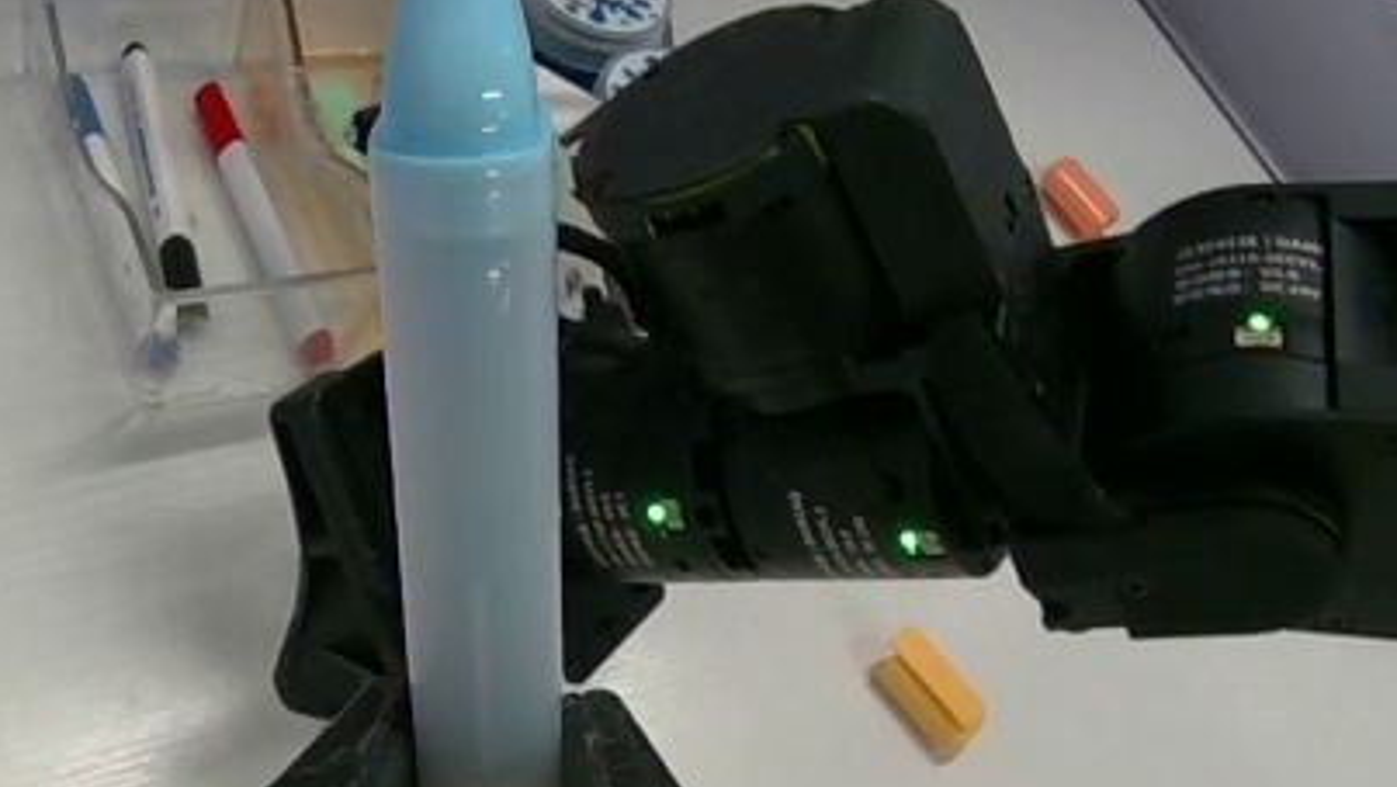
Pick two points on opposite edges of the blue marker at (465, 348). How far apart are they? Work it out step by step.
Actual size ~ 1.4 cm
Edges: (388, 350), (554, 346)
Size in pixels = sqrt((554 - 388)**2 + (350 - 346)**2) = 166 px
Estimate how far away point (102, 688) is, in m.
0.40
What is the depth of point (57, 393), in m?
0.44
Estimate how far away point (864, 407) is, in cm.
26.3
